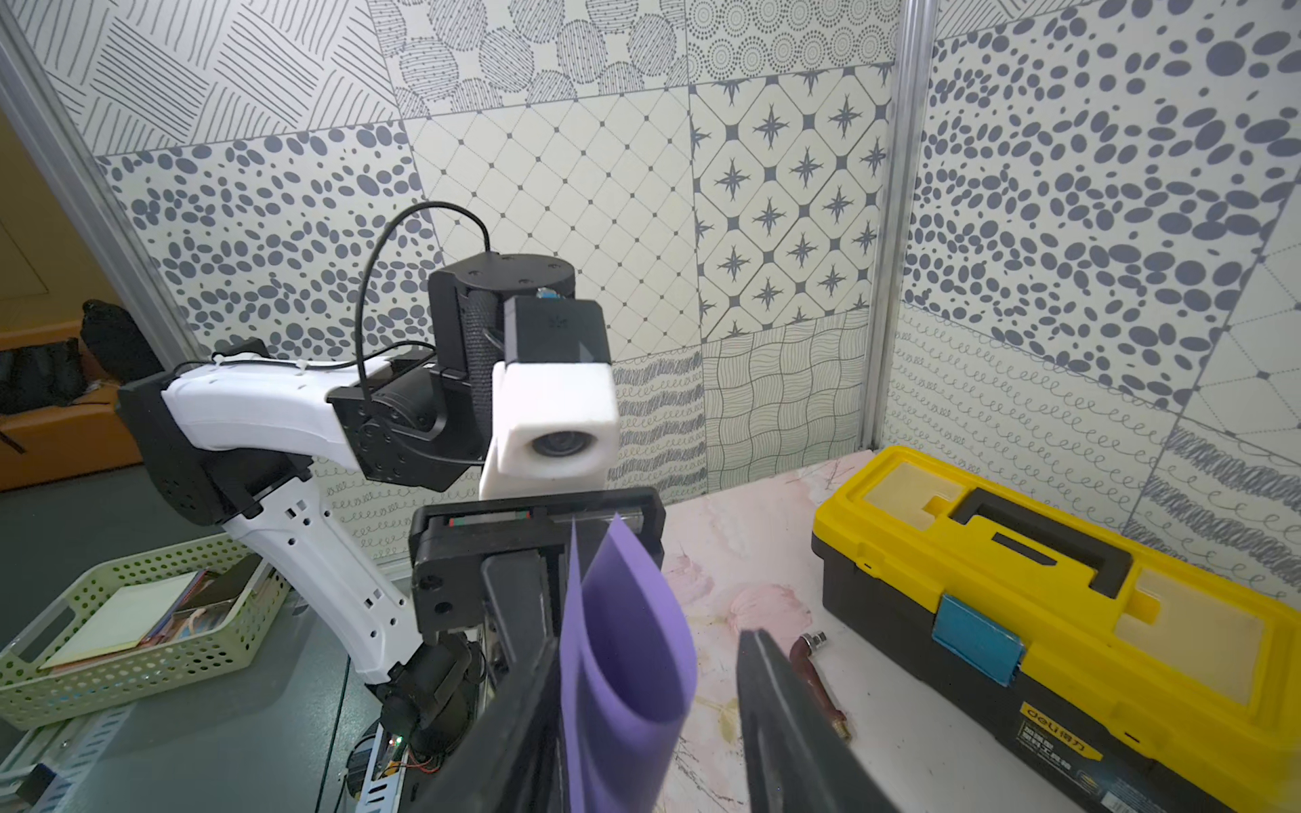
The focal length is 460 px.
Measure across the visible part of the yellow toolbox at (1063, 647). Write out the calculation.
Real span: about 22.1 cm
Edges: (1019, 755), (1112, 532)
Span in the image = sqrt((1112 - 1019)^2 + (755 - 532)^2) = 242 px
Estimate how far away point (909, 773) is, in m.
0.454
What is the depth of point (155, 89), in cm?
48.3
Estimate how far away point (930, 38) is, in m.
0.622
